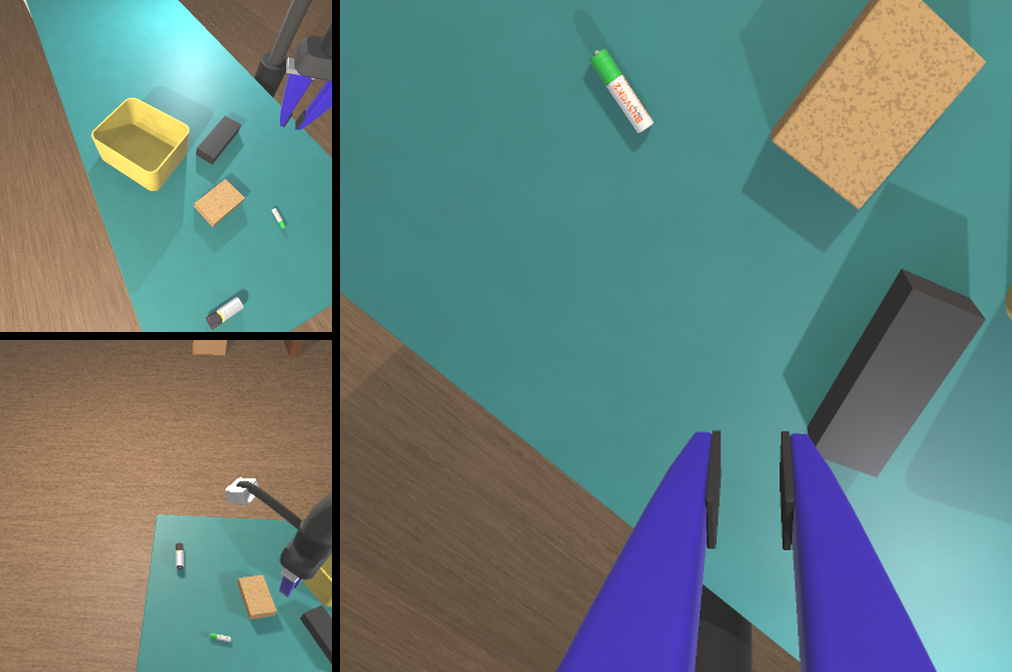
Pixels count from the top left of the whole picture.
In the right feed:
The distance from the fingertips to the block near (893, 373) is 238 mm.
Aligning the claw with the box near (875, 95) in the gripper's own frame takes 61 mm to the right and 66 mm up.
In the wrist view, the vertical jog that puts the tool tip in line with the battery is 67 mm up.
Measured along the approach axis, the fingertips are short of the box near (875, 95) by 204 mm.
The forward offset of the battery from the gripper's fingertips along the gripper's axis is 216 mm.
